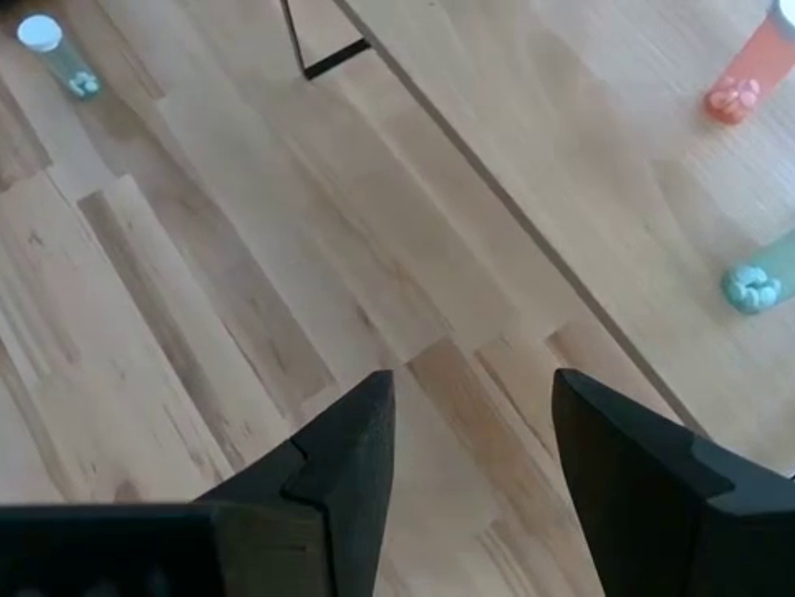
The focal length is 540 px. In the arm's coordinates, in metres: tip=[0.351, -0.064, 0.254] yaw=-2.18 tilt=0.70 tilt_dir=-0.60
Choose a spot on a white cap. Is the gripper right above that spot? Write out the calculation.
White cap: at (40, 33)
Going straight down, the gripper lands at: (450, 457)
Offset right in the image ≈ -0.292 m
Offset up in the image ≈ 0.283 m
Image right, in the arm's axes = (cos(yaw), sin(yaw)) = (cos(-2.18), sin(-2.18)) = (-0.572, -0.820)
Image up, in the arm's axes = (-sin(yaw), cos(yaw)) = (0.820, -0.572)
Move = offset right * image right + offset up * image up = -0.292 * (-0.572, -0.820) + 0.283 * (0.820, -0.572) = (0.399, 0.078) m
Target = tip + move = (0.351, -0.064) + (0.399, 0.078) = (0.750, 0.014) m
Length of the move = sqrt(0.399^2 + 0.078^2) = 0.407 m
Lined up (within 0.02 m)? 0.407 >= 0.02, so no
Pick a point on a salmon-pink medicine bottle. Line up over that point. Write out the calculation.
Salmon-pink medicine bottle: at (757, 65)
Going straight down, the gripper lands at: (450, 457)
Offset right in the image ≈ 0.132 m
Offset up in the image ≈ 0.157 m
Image right, in the arm's axes = (cos(yaw), sin(yaw)) = (cos(-2.18), sin(-2.18)) = (-0.572, -0.820)
Image up, in the arm's axes = (-sin(yaw), cos(yaw)) = (0.820, -0.572)
Move = offset right * image right + offset up * image up = 0.132 * (-0.572, -0.820) + 0.157 * (0.820, -0.572) = (0.053, -0.198) m
Target = tip + move = (0.351, -0.064) + (0.053, -0.198) = (0.404, -0.262) m
Length of the move = sqrt(0.053^2 + (-0.198)^2) = 0.205 m
Lined up already (within 0.02 m)? 0.205 >= 0.02, so no
